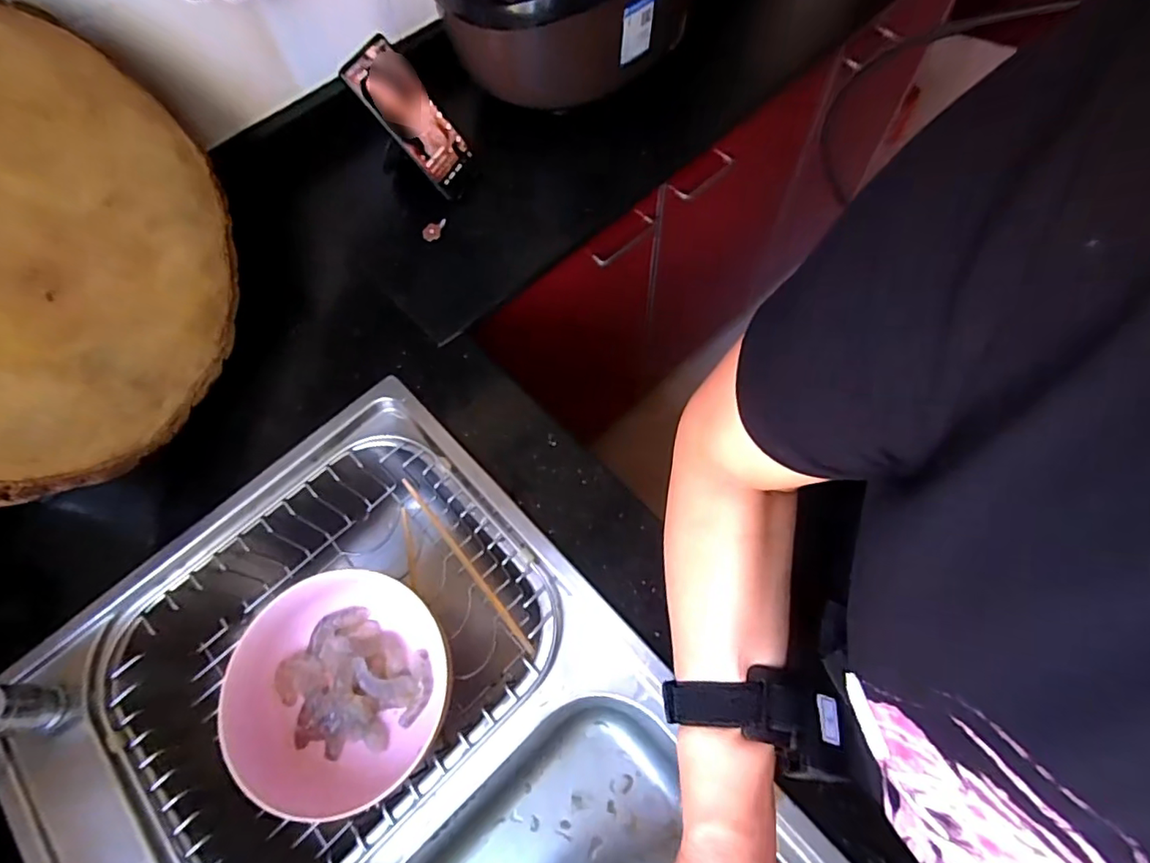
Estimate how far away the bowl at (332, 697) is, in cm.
48.9
